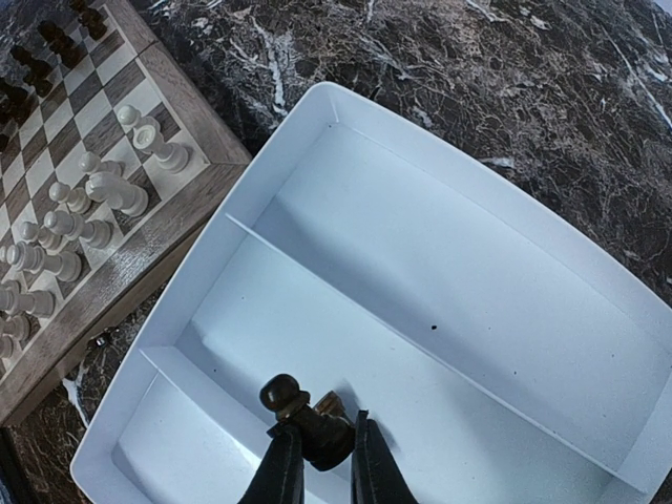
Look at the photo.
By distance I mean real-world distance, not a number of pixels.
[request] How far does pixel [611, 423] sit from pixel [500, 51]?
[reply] 235 millimeters
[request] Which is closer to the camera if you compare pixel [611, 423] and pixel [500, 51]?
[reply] pixel [611, 423]
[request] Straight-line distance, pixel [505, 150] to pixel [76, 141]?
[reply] 275 millimeters
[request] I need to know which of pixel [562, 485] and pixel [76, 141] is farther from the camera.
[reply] pixel [76, 141]
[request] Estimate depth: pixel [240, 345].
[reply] 180 millimeters
